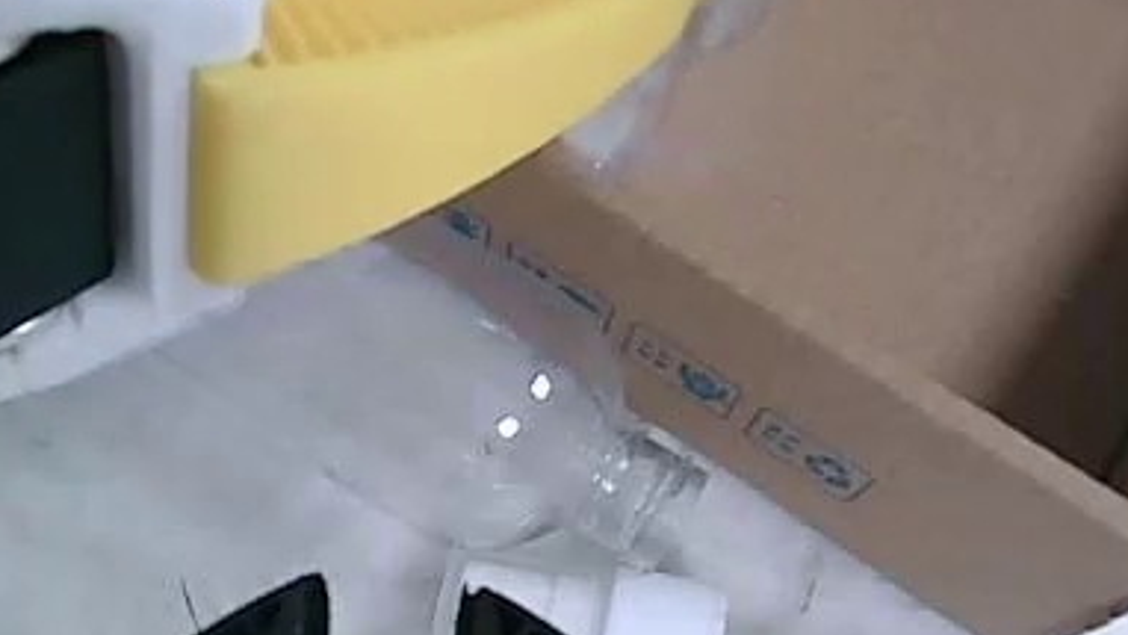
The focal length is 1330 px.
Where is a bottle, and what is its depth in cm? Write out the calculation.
Position in the image: (361, 361)
Endpoints: (383, 506), (492, 316)
Apparent size = √((492 − 383)² + (506 − 316)²) = 219 px
Real size ≈ 3.9 cm
Distance = focal length × real size / apparent size = 1330 × 3.9 / 219 = 23.7 cm
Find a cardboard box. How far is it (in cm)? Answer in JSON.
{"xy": [967, 258], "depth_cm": 23.4}
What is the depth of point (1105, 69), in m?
0.24
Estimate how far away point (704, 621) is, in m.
0.21
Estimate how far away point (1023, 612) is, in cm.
19.4
